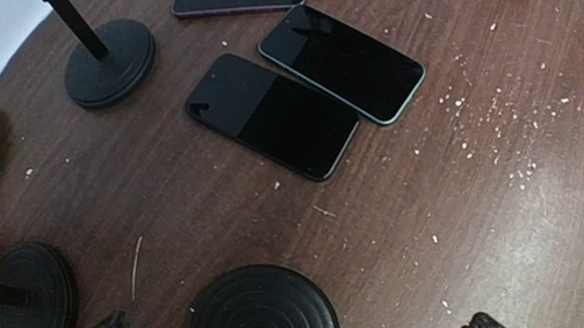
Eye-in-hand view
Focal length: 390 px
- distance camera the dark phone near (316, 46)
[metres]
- 0.354 metres
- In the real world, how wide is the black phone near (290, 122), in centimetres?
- 7.0 centimetres
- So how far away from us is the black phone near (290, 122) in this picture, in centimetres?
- 32.8 centimetres
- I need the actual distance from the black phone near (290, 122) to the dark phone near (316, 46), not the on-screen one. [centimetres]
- 7.9 centimetres
